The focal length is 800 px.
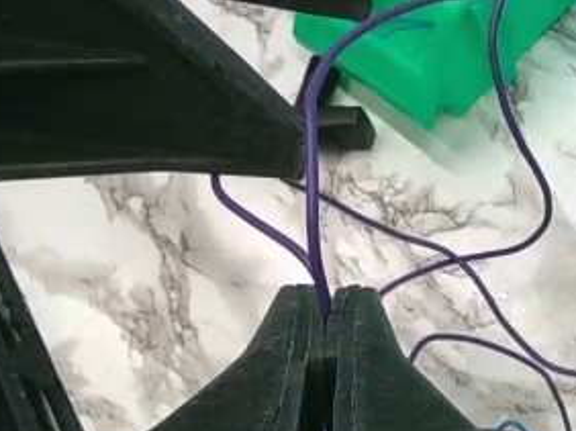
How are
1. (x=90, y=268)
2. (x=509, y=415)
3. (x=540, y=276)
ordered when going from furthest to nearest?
(x=90, y=268)
(x=540, y=276)
(x=509, y=415)

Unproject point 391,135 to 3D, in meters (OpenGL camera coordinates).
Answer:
(0.058, 0.045, -0.448)

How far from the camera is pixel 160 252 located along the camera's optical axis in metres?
0.481

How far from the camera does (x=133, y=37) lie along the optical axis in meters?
0.152

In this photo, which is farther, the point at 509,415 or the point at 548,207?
the point at 548,207

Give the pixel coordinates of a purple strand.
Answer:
[315,205]

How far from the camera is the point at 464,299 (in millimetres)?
381

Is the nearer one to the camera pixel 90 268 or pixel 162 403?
pixel 162 403

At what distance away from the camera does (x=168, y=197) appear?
50.0 centimetres

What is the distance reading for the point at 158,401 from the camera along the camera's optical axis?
1.412 ft

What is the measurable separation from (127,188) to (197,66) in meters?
0.375

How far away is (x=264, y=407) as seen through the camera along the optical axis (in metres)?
0.088

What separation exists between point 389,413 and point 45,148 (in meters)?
0.109

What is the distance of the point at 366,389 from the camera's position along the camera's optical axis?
9.3 cm

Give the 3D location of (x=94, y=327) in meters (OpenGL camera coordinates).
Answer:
(-0.110, -0.064, -0.474)

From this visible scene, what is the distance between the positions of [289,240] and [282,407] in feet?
1.083

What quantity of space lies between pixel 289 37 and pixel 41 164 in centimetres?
37.6

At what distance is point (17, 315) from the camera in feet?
1.667
